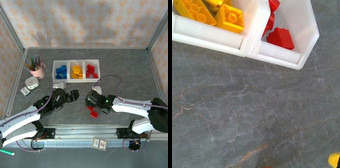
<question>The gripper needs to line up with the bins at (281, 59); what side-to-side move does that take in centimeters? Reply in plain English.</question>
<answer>The left/right displacement of the bins at (281, 59) relative to the tool tip is 5.3 cm right.</answer>
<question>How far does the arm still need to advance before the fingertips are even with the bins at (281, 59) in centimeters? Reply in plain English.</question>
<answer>Ignoring sideways offset, the bins at (281, 59) are ahead of the fingertips along the approach axis by 22.7 cm.</answer>
